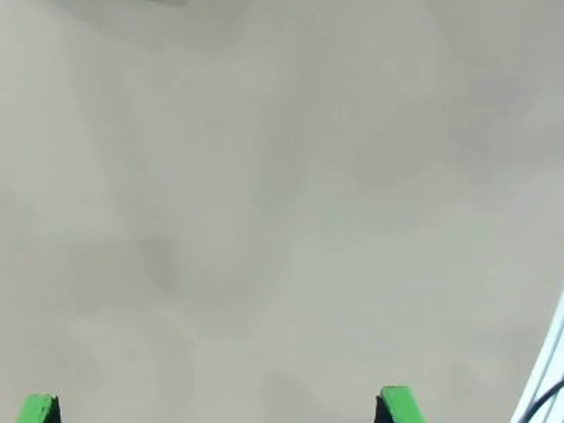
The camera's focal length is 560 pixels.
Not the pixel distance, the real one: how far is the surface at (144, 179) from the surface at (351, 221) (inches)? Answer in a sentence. I'd say 4 inches.
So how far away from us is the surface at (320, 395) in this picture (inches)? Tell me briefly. Depth: 11 inches.
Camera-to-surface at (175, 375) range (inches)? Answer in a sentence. The camera is 11 inches from the surface at (175, 375).
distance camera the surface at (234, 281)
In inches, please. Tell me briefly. Looks like 11 inches.
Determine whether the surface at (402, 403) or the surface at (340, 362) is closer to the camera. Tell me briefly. The surface at (402, 403).
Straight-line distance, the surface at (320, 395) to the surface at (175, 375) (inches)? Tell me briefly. Just about 3 inches.
